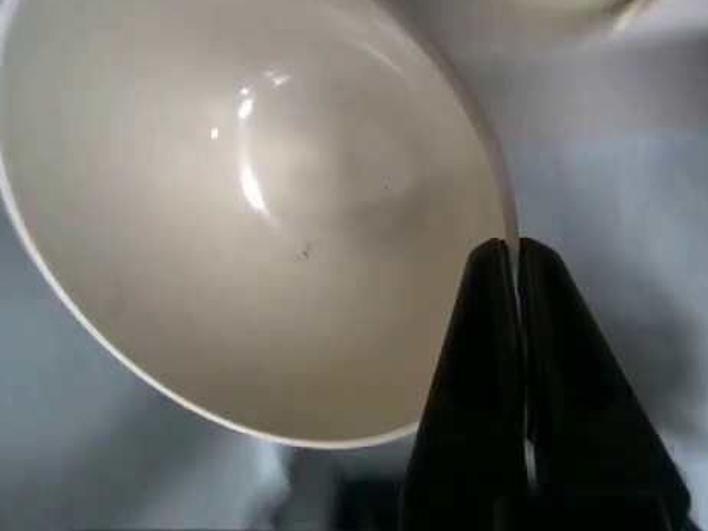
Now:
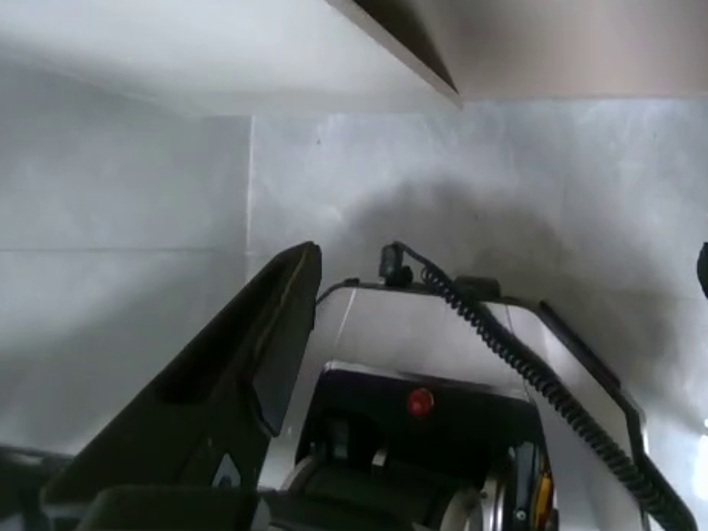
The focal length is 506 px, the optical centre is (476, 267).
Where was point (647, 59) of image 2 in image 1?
[638, 93]
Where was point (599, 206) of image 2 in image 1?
[604, 243]
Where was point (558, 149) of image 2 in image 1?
[553, 188]
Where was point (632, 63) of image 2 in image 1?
[622, 100]
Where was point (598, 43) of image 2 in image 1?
[584, 84]
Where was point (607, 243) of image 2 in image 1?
[617, 280]
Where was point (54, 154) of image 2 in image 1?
[23, 274]
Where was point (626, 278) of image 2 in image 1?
[641, 315]
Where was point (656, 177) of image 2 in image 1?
[660, 206]
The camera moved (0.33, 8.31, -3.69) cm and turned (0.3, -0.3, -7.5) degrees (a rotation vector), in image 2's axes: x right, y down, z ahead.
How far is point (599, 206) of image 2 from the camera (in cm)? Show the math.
In image 1: (604, 243)
Lens distortion: small
With the camera's turn undone = (604, 243) rotated by (-0.3, 0.3, 7.5) degrees = (609, 263)
Disparity in y = 263 - 206 = 57 px
Pixels from centre = 263 - 267 = -4 px
Depth = (focal length * move down - pixels from centre * move ahead) / disparity = (506 * 8.31 - (-4) * (-3.69)) / 57 = (4204.86 - 14.76) / 57 = 4190.1 / 57 = 73.5 cm
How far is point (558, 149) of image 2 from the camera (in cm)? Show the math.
In image 1: (553, 188)
Lens distortion: small
With the camera's turn undone = (553, 188) rotated by (-0.3, 0.3, 7.5) degrees = (565, 202)
Disparity in y = 202 - 149 = 53 px
Pixels from centre = 202 - 267 = -65 px
Depth = (focal length * move down - pixels from centre * move ahead) / disparity = (506 * 8.31 - (-65) * (-3.69)) / 53 = (4204.86 - 239.85) / 53 = 3965.01 / 53 = 74.8 cm
